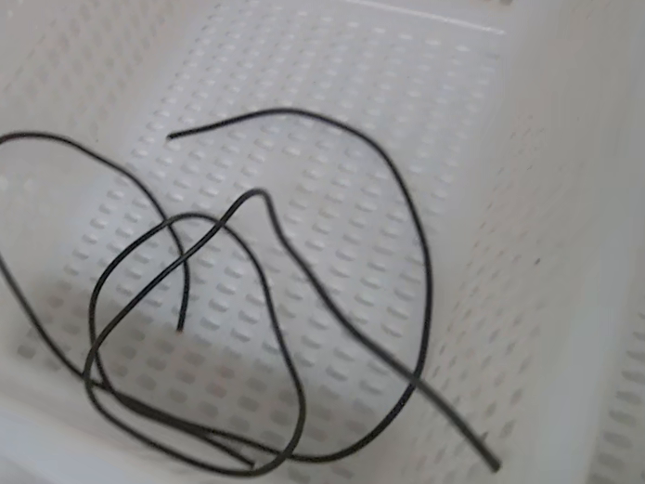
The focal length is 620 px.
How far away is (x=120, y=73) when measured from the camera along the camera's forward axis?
349 mm

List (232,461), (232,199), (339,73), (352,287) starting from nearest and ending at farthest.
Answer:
(232,461), (352,287), (232,199), (339,73)

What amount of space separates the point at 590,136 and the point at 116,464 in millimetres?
188

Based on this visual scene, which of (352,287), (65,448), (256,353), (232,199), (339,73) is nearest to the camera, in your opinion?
(65,448)

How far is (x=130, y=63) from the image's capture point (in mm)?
354

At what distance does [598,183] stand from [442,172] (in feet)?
0.431

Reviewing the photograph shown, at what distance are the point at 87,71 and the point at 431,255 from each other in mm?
194

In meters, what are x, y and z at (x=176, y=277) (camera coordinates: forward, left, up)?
(0.306, 0.073, -0.016)

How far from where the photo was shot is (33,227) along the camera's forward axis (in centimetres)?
29.6

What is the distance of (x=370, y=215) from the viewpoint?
332mm

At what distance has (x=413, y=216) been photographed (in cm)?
32.6

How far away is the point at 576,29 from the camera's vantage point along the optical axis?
328 millimetres

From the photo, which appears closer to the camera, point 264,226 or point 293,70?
point 264,226

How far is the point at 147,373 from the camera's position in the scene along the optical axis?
27.8cm

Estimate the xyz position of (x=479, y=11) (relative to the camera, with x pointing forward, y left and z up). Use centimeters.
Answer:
(39.6, -7.9, 11.5)

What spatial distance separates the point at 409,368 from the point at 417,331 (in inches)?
0.71

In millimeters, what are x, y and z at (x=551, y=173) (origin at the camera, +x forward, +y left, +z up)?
(265, -81, 21)

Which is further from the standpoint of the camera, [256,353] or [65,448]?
[256,353]

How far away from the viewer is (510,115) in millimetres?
358

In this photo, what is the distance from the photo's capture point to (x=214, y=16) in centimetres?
40.3

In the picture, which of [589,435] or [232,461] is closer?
[589,435]

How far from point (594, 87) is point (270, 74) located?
0.174m

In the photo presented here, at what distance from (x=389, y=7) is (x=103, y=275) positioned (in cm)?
22.7
